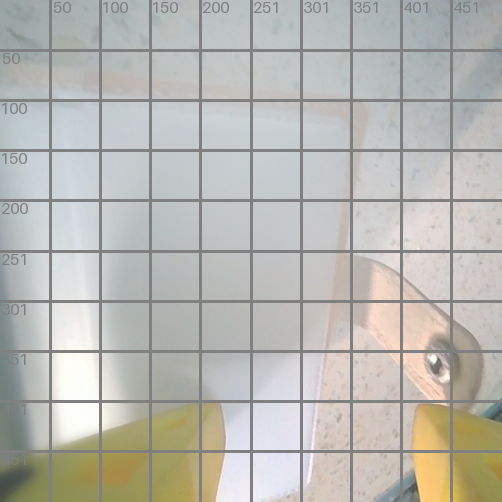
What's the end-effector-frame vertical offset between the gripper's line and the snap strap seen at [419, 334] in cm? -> up by 1.1 centimeters
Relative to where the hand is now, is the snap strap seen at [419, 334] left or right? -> right
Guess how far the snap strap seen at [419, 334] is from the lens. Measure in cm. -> about 10.4 centimeters
